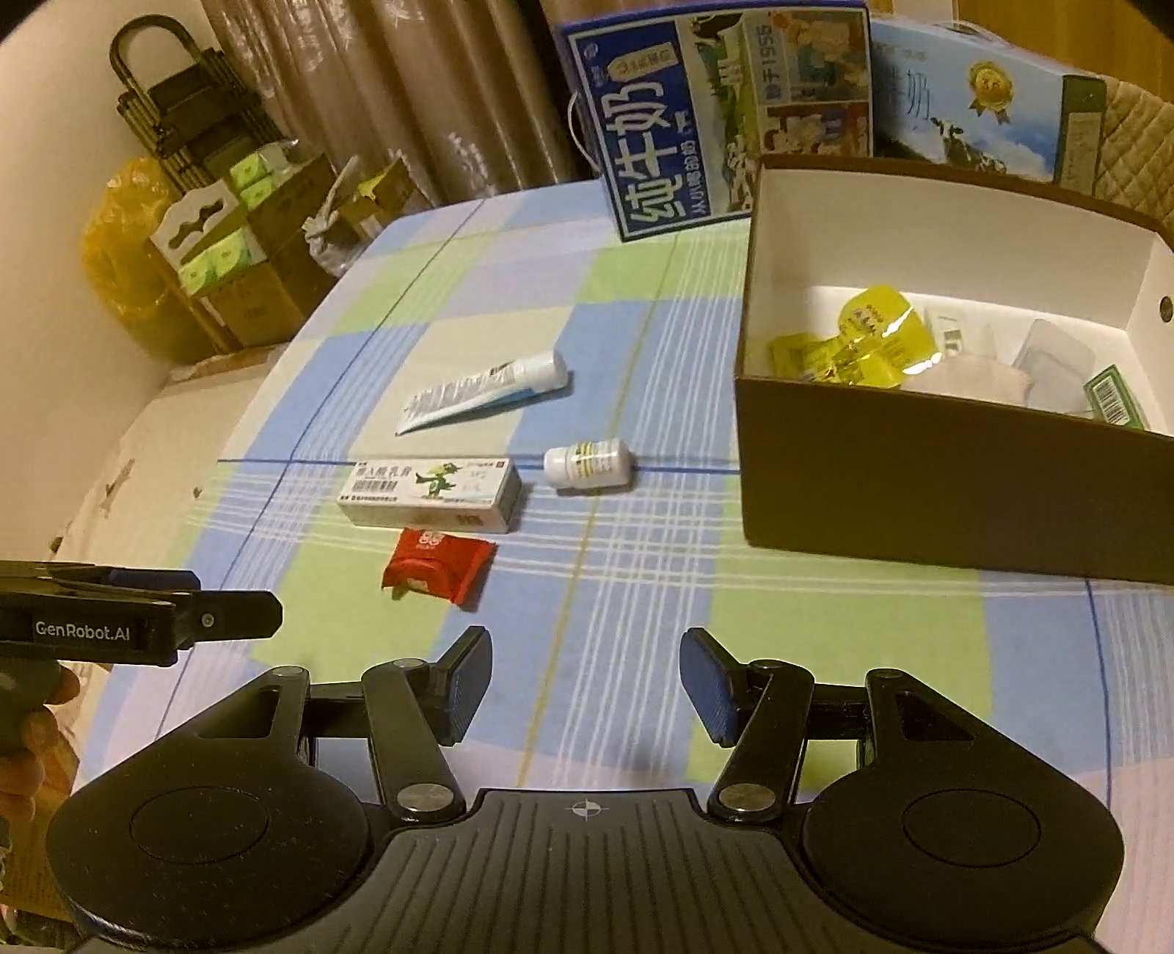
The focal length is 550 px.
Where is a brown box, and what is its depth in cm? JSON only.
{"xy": [845, 472], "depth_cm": 21.4}
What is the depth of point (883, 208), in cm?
31.2
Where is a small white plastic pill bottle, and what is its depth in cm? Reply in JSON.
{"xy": [588, 465], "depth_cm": 32.2}
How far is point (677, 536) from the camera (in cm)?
30.3
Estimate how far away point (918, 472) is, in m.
0.198
